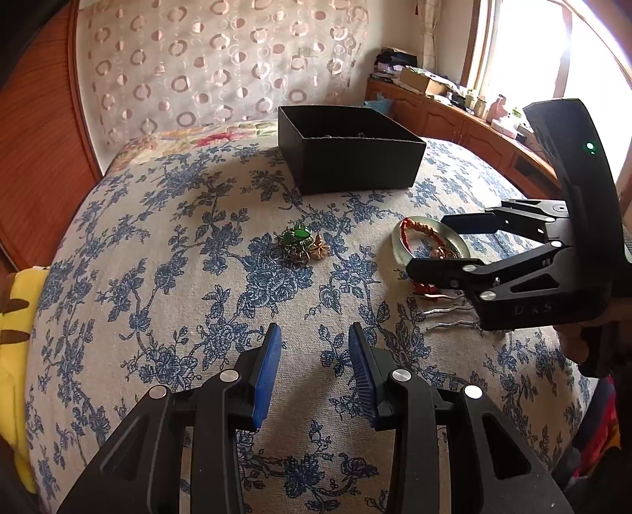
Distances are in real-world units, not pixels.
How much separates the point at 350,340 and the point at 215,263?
4.20 inches

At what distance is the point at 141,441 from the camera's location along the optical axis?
0.043 m

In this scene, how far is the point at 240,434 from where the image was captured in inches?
3.72

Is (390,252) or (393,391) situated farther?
(390,252)

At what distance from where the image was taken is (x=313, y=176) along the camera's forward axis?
0.202m

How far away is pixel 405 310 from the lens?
0.148 m

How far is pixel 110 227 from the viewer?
0.178 m

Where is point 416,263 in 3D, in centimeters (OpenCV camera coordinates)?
(6.6, -0.3, 15.0)

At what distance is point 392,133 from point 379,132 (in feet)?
0.093

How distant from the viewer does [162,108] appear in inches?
52.06

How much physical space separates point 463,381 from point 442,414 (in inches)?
2.93

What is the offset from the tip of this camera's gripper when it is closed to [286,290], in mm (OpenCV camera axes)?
(-18, -22, 21)

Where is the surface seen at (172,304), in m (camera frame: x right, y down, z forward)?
(-0.092, 0.023, 0.136)

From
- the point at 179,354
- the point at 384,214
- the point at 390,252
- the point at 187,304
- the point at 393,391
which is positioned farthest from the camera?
the point at 384,214

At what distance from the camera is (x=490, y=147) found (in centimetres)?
97.2

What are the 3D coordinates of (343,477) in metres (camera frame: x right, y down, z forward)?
(0.013, 0.099, 0.084)

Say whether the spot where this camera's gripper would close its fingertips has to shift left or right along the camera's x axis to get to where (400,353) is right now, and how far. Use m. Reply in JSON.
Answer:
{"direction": "right", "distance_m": 0.049}

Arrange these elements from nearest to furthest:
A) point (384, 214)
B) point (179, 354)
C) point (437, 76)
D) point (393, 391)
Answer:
point (393, 391), point (179, 354), point (384, 214), point (437, 76)

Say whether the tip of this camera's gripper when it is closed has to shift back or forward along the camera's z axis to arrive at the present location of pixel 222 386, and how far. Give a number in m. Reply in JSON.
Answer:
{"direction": "back", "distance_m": 0.061}

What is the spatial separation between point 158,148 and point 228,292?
119.7 cm

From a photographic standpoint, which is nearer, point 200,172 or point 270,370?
point 270,370

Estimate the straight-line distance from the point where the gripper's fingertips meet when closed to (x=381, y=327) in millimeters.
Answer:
40

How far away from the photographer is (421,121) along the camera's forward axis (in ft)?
4.589

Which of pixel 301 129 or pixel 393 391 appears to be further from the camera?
pixel 301 129

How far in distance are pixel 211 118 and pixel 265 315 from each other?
207.6cm

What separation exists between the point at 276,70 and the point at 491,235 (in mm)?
2050

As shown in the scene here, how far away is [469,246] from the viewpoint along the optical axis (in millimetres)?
195
